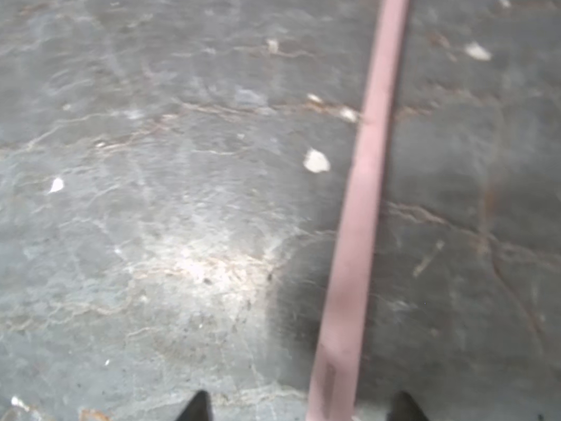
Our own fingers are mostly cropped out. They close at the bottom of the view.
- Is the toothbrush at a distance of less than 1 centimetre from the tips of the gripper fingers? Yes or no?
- No.
